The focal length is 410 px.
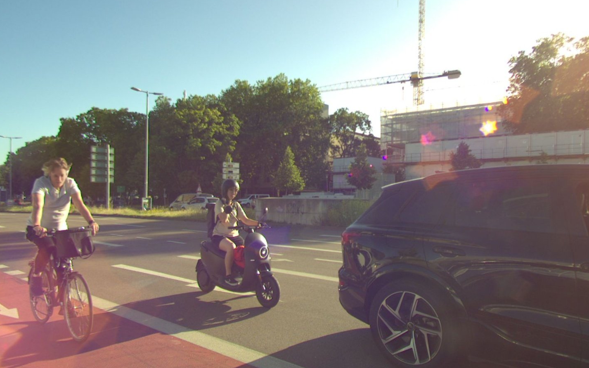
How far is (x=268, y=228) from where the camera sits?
225 inches

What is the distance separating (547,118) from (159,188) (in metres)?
57.2

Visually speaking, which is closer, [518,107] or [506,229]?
[506,229]

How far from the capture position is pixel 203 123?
2600 inches

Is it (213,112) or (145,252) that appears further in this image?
(213,112)

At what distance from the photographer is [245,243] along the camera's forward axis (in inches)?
205

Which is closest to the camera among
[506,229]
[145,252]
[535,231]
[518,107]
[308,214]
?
[535,231]

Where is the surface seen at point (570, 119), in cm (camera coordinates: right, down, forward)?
(3237, -733, 4745)

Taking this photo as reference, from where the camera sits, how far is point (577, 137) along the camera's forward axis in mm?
41604

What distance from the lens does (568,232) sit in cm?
273

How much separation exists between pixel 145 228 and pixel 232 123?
51.0 meters

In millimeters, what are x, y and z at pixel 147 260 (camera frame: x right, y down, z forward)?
(-3378, 1715, 9541)

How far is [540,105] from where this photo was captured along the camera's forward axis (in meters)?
50.3

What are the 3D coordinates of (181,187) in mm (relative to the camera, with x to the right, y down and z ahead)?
(-17550, 536, 64656)

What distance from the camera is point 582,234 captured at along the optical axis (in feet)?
8.63

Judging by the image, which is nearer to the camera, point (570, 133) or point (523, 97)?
point (570, 133)

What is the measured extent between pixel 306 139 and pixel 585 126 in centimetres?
4556

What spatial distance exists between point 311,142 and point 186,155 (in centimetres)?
2655

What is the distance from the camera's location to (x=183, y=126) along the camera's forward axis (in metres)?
64.4

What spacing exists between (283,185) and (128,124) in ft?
153

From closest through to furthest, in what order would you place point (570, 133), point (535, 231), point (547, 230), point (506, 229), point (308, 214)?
point (547, 230), point (535, 231), point (506, 229), point (308, 214), point (570, 133)

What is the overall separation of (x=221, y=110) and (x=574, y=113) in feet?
168

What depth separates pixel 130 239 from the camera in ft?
46.9
